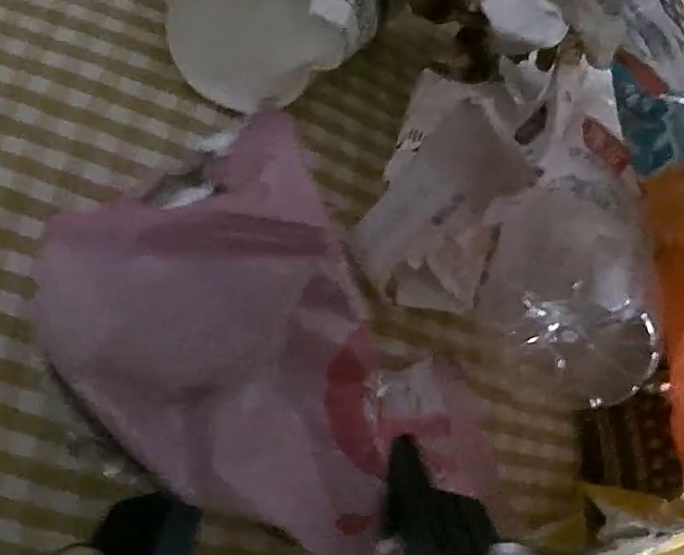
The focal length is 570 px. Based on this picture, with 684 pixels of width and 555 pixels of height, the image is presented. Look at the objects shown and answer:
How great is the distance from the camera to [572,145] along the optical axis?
15.5cm

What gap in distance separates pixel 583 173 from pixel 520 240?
0.031m

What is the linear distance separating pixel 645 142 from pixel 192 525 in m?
0.159

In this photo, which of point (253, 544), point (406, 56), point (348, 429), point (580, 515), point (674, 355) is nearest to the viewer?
point (348, 429)

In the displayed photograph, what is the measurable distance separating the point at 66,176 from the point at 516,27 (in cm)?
13.4

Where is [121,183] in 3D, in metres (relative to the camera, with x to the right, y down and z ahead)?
(-0.058, -0.025, 0.142)

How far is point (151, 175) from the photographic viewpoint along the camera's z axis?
0.147 m

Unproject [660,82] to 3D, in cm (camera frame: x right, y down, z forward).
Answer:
(10.3, -6.3, 15.6)

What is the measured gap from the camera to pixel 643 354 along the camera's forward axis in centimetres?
16.0

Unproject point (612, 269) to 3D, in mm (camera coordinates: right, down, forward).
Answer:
(81, -3, 159)

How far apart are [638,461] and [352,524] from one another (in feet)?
0.471

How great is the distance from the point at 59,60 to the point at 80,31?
14 millimetres

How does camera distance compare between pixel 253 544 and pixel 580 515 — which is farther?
pixel 580 515

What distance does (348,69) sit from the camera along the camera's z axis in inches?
7.86

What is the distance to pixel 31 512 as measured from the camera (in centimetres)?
10.7

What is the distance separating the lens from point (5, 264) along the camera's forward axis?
12.0 cm

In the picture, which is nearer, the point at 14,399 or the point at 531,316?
the point at 14,399

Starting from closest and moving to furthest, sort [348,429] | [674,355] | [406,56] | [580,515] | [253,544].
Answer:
[348,429] < [253,544] < [674,355] < [580,515] < [406,56]

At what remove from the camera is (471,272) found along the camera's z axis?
16.0cm

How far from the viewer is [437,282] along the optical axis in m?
0.163

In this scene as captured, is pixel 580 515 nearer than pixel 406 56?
Yes

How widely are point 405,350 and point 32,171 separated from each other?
0.119 metres

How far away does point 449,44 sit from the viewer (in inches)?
9.42
